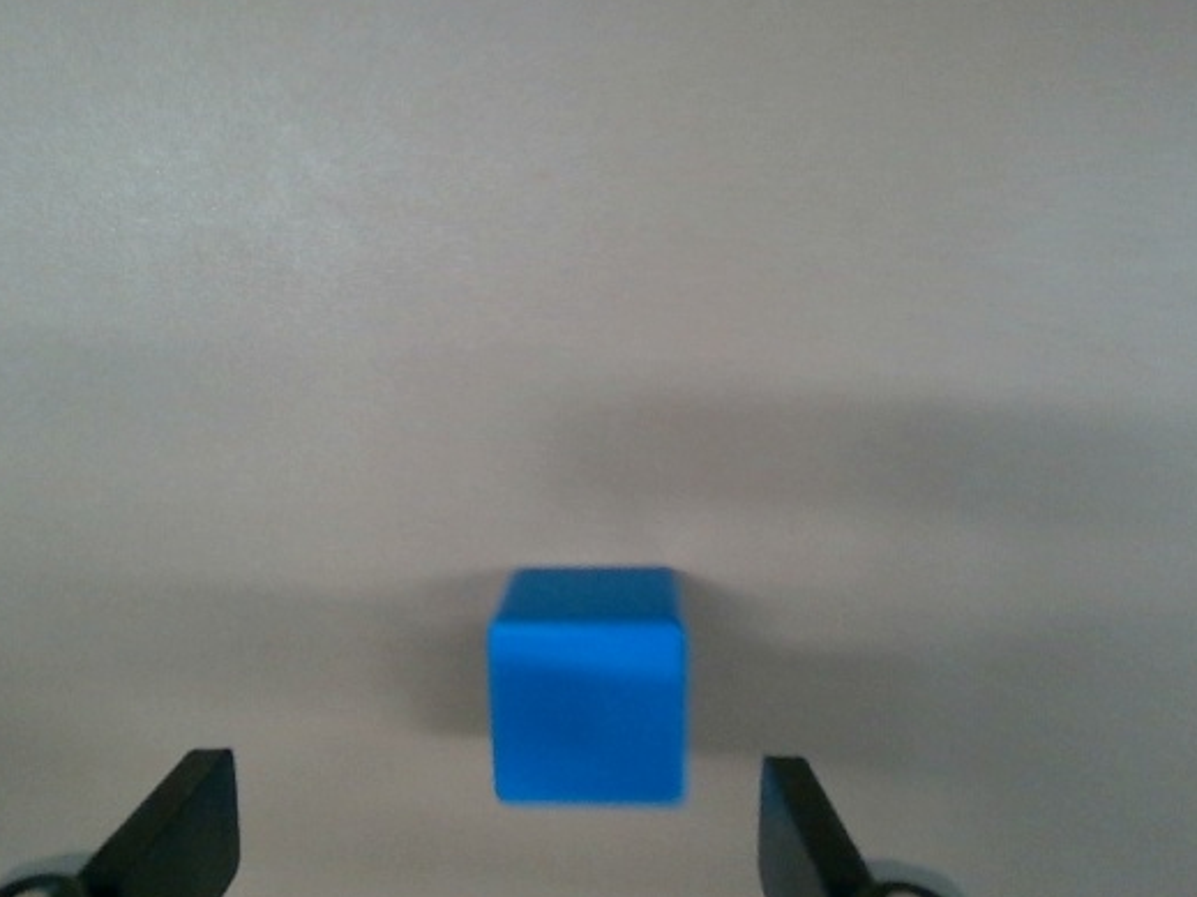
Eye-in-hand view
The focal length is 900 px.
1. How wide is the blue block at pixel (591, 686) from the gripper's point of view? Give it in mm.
50
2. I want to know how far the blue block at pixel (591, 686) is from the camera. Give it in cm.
22.2
